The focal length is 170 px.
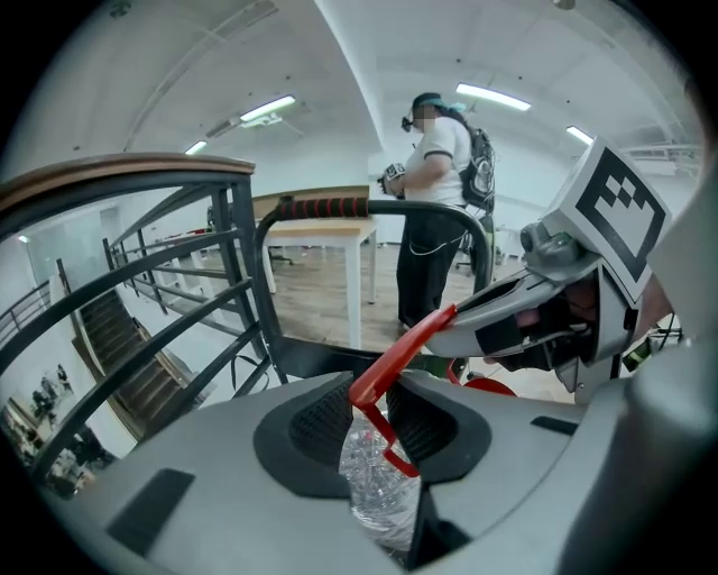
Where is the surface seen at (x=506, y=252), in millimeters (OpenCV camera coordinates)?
(3010, -763, 2936)

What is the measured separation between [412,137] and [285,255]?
371.6 cm

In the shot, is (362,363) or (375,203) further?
(362,363)

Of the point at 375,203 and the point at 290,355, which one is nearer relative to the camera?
the point at 375,203

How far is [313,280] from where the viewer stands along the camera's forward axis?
2.106 m

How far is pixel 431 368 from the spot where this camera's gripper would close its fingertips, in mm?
302

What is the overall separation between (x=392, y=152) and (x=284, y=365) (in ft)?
13.897

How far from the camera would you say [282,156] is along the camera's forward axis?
11.338ft

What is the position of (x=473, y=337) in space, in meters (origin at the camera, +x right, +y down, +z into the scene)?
(0.073, 0.033, 0.099)

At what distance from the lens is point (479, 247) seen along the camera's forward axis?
0.904 ft

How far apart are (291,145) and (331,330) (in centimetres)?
467.5

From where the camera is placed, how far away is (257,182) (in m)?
3.840

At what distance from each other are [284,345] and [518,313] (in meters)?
0.452

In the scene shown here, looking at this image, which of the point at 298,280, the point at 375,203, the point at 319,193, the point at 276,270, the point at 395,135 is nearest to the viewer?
the point at 375,203

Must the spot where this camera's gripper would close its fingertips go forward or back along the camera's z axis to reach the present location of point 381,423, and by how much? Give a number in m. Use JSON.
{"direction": "back", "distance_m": 0.019}

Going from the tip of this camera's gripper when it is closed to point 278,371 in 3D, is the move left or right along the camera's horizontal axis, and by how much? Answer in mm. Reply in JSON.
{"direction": "left", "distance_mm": 259}

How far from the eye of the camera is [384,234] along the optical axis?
3865mm

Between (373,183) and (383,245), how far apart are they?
1441mm

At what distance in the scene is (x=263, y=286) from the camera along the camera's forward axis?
0.368m

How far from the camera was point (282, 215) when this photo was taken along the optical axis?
12.31 inches

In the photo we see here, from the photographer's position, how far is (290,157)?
3.458 meters

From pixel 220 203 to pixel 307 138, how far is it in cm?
434.6

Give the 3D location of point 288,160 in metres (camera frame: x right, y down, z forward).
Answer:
(-1.902, -3.245, 3.490)

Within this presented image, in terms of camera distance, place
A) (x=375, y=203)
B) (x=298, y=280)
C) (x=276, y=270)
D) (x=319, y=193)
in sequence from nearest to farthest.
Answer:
(x=375, y=203) < (x=298, y=280) < (x=276, y=270) < (x=319, y=193)

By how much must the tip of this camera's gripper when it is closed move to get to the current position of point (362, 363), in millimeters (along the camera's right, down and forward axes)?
(-11, 115, 252)

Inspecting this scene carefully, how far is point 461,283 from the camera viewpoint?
202.7 centimetres

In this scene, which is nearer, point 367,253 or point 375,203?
point 375,203
